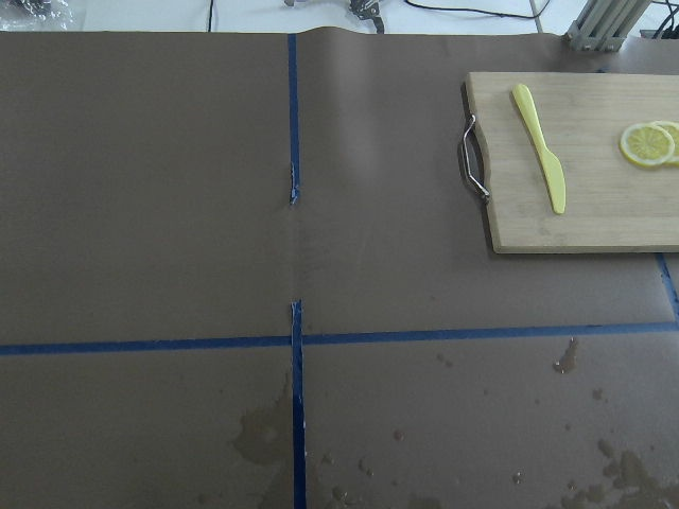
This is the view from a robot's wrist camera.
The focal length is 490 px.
| distance from camera to the surface at (465, 25) | 778 mm. |
| the surface at (576, 125) observed depth | 583 mm. |
| camera proximity the surface at (474, 71) vs the surface at (643, 389) | The surface at (643, 389). |
| depth at the surface at (628, 224) | 536 mm. |
| measured distance the surface at (643, 389) to the surface at (201, 243) | 466 mm. |
| the surface at (404, 358) distance from viewpoint | 479 mm. |
| camera depth of the surface at (201, 243) | 512 mm. |
